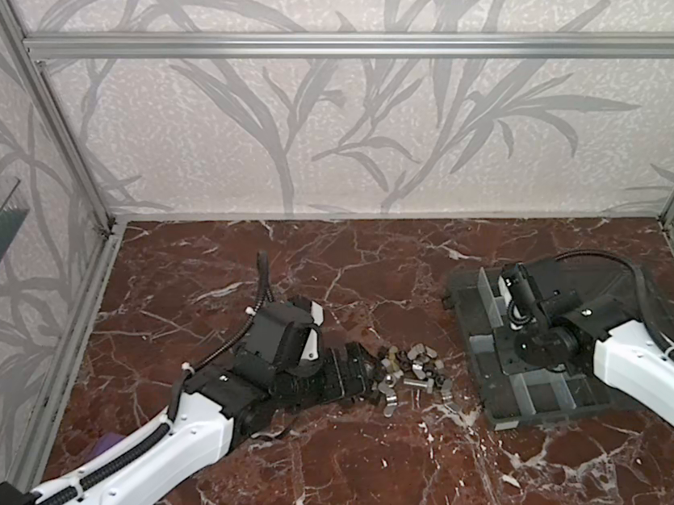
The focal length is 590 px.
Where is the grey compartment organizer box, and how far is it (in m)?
(514, 390), 0.984 m
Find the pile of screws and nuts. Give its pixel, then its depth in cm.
(417, 369), 100.1 cm
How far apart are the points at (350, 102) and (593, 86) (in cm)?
43.4
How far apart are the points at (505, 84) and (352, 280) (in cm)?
45.3
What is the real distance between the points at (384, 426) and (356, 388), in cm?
22.9
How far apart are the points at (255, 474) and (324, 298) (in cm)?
34.8
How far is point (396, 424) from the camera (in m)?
0.95
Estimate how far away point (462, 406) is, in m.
0.97
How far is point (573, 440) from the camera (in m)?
0.94
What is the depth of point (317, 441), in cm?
93.2
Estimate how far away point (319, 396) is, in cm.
75.0
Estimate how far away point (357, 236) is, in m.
1.21
